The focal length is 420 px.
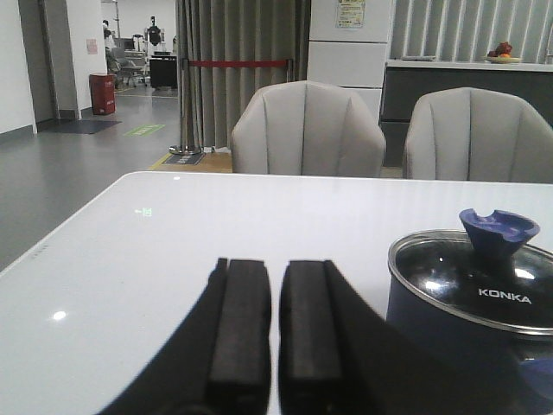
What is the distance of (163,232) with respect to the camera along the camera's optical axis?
0.636m

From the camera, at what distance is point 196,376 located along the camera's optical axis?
7.3 cm

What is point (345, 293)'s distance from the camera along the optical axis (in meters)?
0.100

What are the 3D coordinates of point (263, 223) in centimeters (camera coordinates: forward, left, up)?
(67.8, 2.2, -5.3)

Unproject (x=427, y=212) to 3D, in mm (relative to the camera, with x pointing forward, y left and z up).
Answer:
(747, -263, -39)

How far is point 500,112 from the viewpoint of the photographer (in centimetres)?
128.7

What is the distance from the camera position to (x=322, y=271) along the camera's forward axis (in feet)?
0.368

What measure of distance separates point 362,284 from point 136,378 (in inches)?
18.55

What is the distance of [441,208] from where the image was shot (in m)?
0.762

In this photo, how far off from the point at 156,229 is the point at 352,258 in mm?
291

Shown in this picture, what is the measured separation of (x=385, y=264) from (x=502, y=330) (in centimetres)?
26.9

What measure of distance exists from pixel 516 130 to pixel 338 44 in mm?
1650

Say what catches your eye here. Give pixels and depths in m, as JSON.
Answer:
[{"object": "pot", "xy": [449, 333], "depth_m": 0.319}]

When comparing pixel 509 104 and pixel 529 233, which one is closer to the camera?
pixel 529 233

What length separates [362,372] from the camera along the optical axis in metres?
0.074

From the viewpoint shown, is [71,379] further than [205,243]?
No

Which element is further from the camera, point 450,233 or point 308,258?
point 308,258

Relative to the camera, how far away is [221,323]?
91 mm
